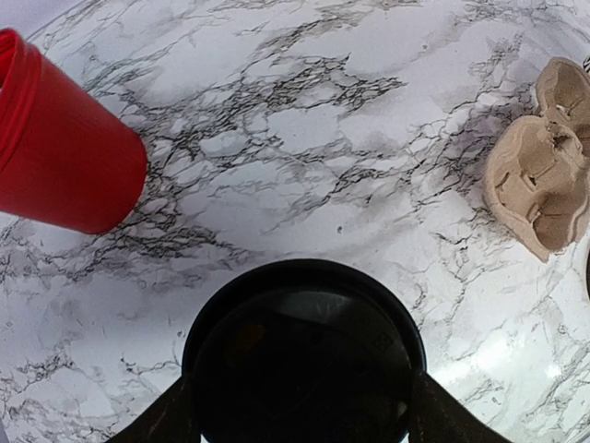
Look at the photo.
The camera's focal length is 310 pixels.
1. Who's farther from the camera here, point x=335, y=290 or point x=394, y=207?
point x=394, y=207
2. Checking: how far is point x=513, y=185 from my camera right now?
0.221 metres
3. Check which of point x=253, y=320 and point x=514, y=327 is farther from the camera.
point x=514, y=327
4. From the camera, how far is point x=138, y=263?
0.229 metres
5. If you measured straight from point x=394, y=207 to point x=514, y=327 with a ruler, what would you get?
0.144 metres
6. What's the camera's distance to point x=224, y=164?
0.238 metres
